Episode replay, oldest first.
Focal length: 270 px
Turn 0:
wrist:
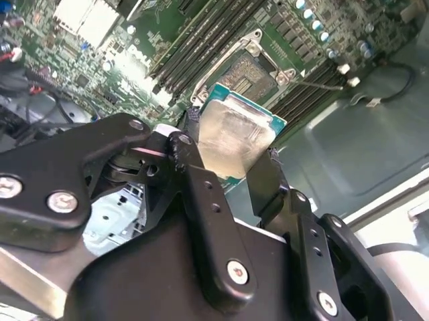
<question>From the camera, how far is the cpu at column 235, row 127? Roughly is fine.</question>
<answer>Around 14 cm</answer>
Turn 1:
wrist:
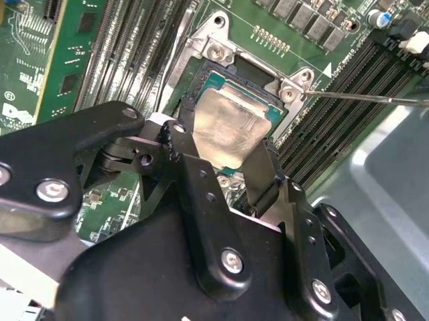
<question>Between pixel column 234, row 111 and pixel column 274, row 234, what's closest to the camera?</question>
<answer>Pixel column 274, row 234</answer>
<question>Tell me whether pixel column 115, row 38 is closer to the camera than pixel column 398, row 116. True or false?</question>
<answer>True</answer>
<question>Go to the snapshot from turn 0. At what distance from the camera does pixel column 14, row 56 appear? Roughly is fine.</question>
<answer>Around 26 cm</answer>
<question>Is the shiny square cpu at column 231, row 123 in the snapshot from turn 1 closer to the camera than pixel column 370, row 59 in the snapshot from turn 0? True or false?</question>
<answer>True</answer>
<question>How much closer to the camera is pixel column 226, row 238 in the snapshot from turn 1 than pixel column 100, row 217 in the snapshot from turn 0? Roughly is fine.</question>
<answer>22 cm</answer>
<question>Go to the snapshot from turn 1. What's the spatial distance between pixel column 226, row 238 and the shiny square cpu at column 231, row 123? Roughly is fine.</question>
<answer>Around 8 cm</answer>
